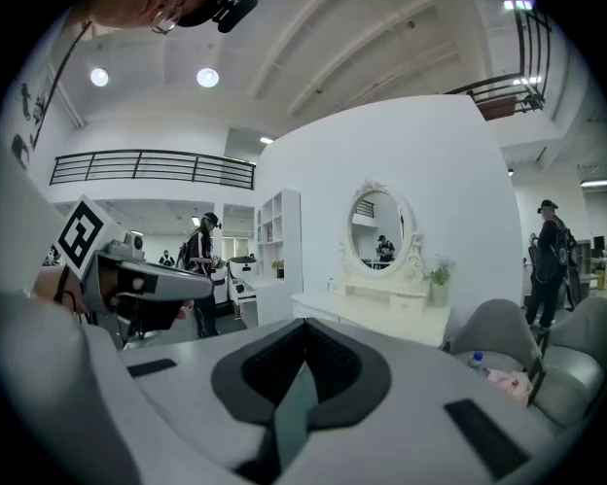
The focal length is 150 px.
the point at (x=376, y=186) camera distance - 0.96 metres
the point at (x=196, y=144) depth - 3.28 metres
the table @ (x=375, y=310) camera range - 0.72 metres
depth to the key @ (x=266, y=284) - no key in this image
